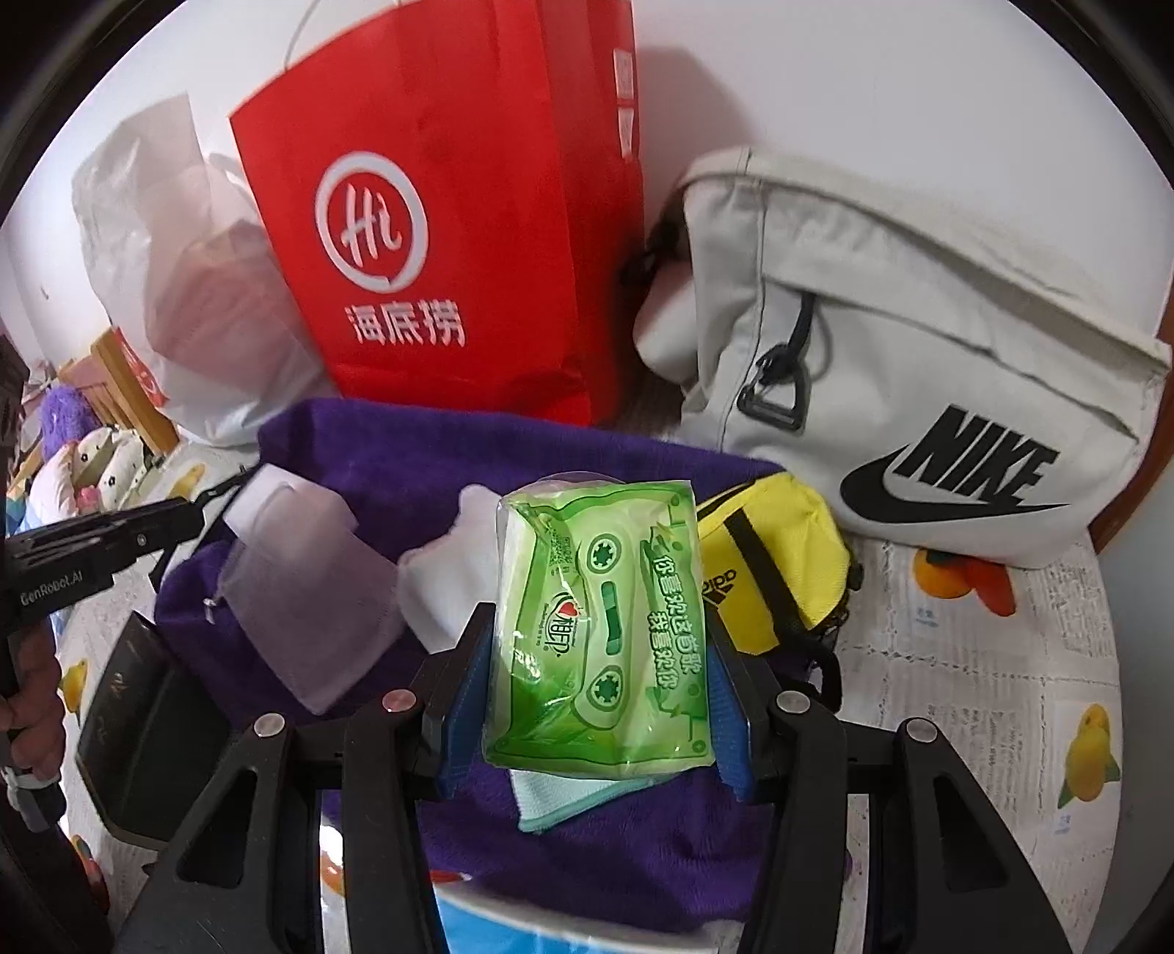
Toward the yellow pouch, does the grey Nike bag @ x=853, y=332 need to move up or down in the image?
A: up
B: down
Answer: B
Left or right: which way does the grey Nike bag @ x=853, y=332 travel to reach the green tissue pack in this shot?
A: left
B: right
Answer: A
To get to the yellow pouch in this view, which way must the green tissue pack slide, left or right?
A: left
B: right
Answer: B
If a person carried the yellow pouch to the green tissue pack, would they be moving it farther from the camera or closer to the camera?
A: farther
B: closer
Answer: B
